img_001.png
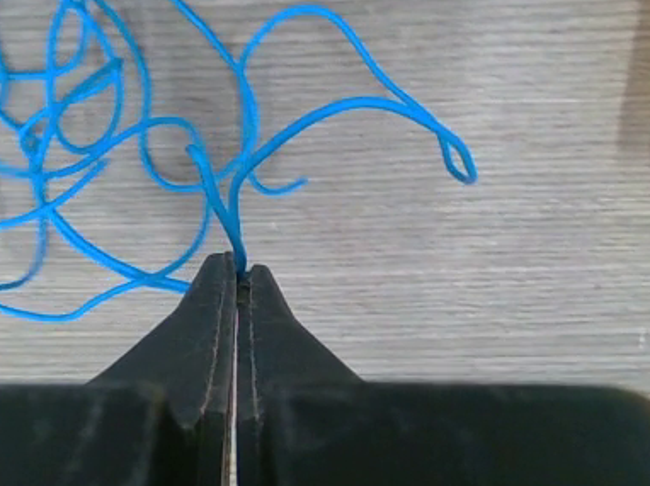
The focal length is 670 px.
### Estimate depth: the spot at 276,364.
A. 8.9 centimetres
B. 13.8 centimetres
A.

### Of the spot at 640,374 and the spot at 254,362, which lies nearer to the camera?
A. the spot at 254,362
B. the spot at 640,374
A.

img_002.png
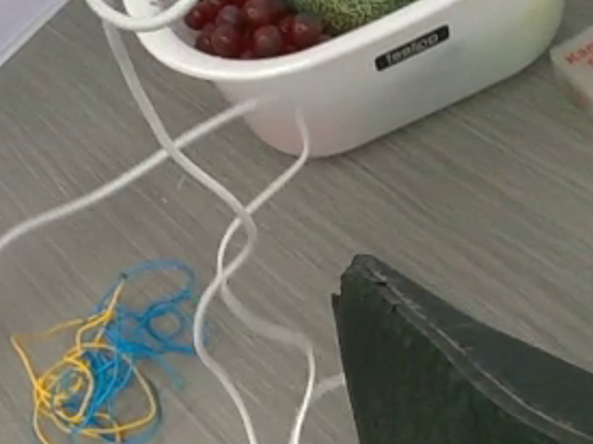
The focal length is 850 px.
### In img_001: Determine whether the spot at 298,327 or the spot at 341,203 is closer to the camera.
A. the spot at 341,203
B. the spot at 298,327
B.

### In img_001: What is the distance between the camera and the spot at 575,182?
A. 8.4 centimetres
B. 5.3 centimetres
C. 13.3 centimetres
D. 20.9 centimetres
D.

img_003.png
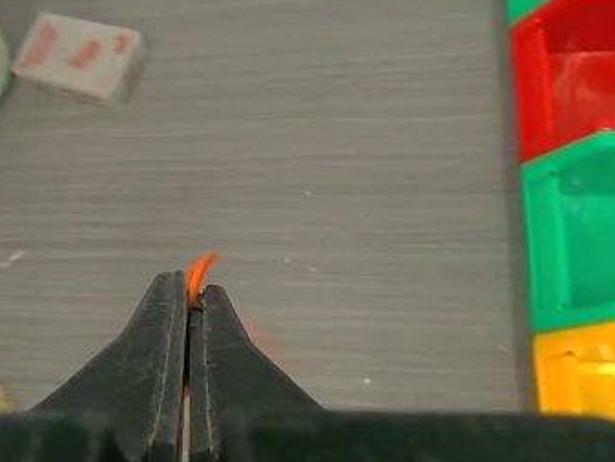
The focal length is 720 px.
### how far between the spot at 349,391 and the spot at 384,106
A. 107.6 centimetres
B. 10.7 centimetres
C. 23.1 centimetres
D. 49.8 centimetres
C.

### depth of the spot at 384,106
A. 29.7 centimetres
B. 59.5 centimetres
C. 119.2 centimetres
B.

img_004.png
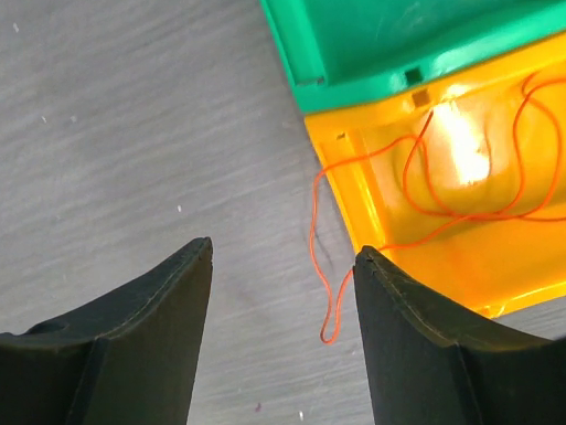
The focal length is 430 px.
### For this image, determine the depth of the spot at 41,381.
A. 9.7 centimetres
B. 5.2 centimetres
B.

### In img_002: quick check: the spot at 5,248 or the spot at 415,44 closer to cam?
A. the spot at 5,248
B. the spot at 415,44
B.

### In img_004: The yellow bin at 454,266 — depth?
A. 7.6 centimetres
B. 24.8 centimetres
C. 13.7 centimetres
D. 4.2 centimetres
B.

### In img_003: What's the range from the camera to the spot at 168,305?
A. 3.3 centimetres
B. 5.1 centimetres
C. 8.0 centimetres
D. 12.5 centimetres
D.

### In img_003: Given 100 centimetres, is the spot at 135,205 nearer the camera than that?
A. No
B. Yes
B.

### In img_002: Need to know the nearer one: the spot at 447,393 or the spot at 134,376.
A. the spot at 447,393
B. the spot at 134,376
A.

